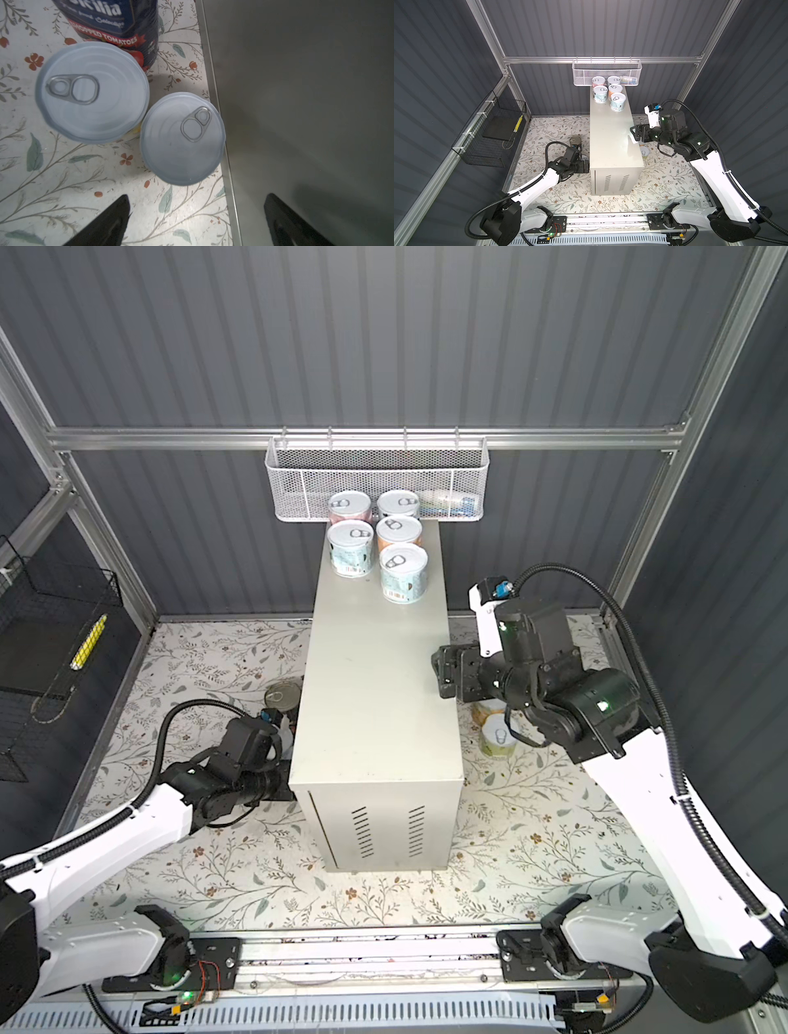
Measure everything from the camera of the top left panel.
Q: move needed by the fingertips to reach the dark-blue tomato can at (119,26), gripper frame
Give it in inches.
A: Left by 2.1 inches, then up by 4.0 inches, then forward by 2.1 inches.
